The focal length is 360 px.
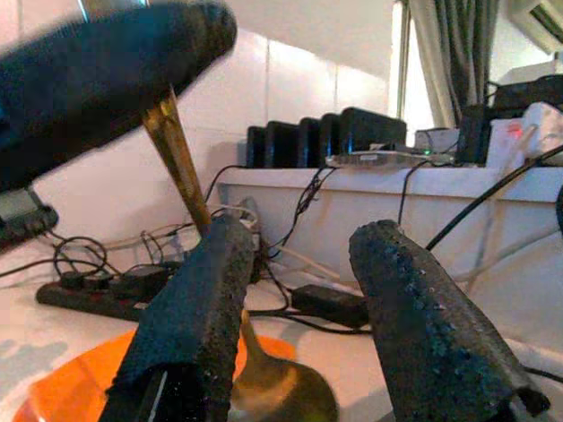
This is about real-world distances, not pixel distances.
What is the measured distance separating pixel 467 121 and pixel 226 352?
1.679 feet

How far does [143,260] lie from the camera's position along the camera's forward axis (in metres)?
0.800

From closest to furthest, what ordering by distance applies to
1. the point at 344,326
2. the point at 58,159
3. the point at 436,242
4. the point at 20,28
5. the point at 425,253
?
the point at 425,253 < the point at 58,159 < the point at 436,242 < the point at 344,326 < the point at 20,28

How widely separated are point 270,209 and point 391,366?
27.07 inches

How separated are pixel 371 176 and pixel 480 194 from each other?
0.507 feet

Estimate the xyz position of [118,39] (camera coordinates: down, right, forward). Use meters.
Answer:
(-0.045, -0.043, 0.093)

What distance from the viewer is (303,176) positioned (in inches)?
25.61

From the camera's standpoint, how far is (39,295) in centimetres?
58.3

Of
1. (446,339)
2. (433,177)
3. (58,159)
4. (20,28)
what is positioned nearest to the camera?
(446,339)

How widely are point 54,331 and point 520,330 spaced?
58.4 centimetres

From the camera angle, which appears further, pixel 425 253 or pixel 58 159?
pixel 58 159

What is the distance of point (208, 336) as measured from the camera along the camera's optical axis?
0.061 meters

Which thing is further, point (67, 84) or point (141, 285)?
point (141, 285)

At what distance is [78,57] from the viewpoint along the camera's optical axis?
3.59 inches

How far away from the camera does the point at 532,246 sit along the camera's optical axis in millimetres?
370

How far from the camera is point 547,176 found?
353mm

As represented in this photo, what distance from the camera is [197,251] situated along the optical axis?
0.084 m

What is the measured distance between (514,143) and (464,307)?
0.452 metres

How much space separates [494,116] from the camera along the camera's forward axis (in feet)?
1.493

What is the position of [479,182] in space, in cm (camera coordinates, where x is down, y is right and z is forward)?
(-3.3, 22.6, 40.6)

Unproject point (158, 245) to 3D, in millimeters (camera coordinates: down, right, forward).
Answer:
(78, -277, 805)

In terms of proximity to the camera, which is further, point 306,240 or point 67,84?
point 306,240

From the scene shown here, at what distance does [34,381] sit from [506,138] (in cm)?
60.0
